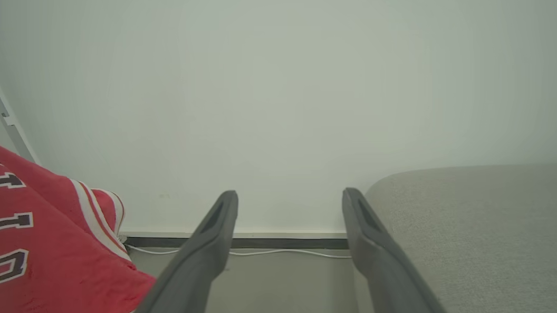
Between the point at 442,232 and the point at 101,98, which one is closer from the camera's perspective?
the point at 442,232

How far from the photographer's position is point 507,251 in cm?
27.6

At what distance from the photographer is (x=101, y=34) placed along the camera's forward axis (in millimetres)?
583

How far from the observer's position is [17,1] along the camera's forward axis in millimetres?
567

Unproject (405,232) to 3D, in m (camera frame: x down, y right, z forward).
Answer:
(0.106, 0.175, 0.356)

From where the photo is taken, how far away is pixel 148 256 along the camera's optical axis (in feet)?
2.78

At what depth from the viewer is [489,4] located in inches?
17.60

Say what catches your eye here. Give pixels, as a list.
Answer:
- lettered garment [17, 226]

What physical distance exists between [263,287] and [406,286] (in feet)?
2.31

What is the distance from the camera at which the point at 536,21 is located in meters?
0.44

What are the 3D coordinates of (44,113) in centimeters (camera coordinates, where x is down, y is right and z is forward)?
(-11.8, -64.4, 70.0)

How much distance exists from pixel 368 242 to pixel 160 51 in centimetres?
64.3

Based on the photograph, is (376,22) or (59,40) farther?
(59,40)

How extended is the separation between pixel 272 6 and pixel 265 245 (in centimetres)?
65.1

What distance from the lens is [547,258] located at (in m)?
0.25

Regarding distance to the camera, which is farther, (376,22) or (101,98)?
(101,98)

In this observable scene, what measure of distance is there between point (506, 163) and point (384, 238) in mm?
716

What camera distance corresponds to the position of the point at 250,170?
0.70 metres
